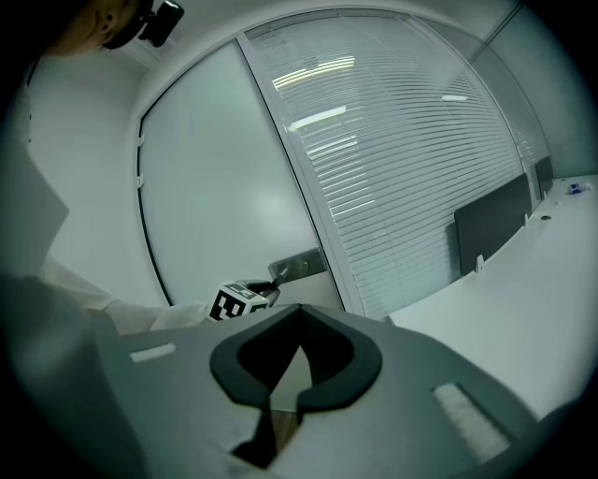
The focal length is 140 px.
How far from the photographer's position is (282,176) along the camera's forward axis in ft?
1.352

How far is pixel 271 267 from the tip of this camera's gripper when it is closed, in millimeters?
354

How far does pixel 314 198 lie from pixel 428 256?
0.417 meters

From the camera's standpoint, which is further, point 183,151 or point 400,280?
point 183,151

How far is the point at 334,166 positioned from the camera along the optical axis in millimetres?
381

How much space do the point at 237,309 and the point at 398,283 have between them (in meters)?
0.462

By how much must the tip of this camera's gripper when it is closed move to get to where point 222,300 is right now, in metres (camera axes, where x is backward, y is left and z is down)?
(-0.098, 0.123, 0.054)

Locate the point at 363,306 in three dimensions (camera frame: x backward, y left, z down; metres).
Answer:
(-0.413, -0.207, 0.231)

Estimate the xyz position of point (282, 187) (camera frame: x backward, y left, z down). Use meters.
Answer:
(-0.416, 0.056, -0.149)

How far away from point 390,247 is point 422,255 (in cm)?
12.7

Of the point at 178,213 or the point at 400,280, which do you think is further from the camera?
the point at 178,213

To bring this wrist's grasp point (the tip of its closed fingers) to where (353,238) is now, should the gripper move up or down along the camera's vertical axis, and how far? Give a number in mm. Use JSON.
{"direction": "up", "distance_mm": 47}

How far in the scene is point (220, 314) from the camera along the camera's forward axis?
20.1 cm

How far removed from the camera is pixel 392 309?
1.317 ft

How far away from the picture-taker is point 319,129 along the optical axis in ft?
1.217

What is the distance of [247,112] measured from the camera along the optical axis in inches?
15.74

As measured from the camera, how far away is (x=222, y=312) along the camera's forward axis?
20.2cm

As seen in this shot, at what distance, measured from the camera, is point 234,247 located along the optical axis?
46.3 centimetres

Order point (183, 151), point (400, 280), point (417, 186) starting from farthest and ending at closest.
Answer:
point (183, 151), point (400, 280), point (417, 186)

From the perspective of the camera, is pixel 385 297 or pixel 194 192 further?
pixel 194 192

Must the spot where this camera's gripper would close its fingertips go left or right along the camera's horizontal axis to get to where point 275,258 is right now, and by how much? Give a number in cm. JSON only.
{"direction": "left", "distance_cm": 7.6}

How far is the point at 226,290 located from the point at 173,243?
55.7 cm

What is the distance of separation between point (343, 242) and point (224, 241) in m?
0.402

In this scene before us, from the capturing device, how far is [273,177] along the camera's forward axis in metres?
0.416

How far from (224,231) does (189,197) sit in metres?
0.229

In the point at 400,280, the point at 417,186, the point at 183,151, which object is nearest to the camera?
the point at 417,186

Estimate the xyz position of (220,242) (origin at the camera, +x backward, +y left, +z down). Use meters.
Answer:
(-0.471, 0.294, 0.024)
